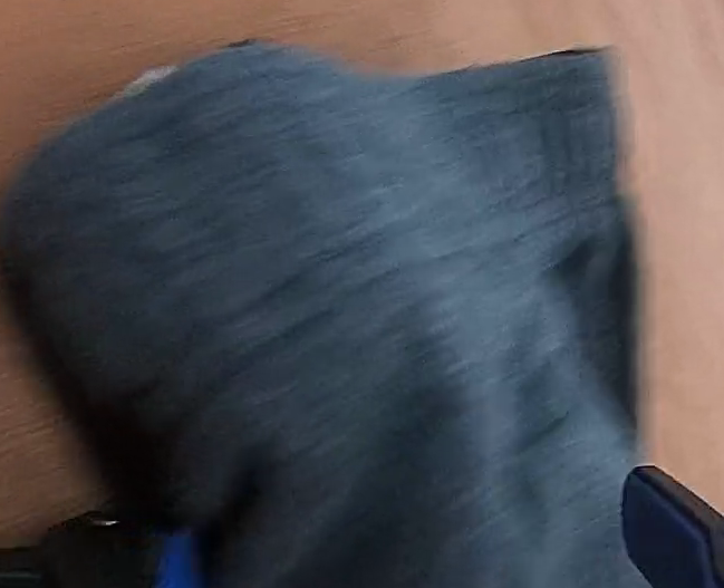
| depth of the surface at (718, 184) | 63.0 centimetres |
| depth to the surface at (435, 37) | 23.4 centimetres |
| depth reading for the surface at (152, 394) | 11.0 centimetres |
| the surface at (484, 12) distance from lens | 26.7 centimetres |
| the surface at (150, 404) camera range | 11.0 centimetres |
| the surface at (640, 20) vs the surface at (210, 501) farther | the surface at (640, 20) |
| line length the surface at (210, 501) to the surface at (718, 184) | 62.0 centimetres |
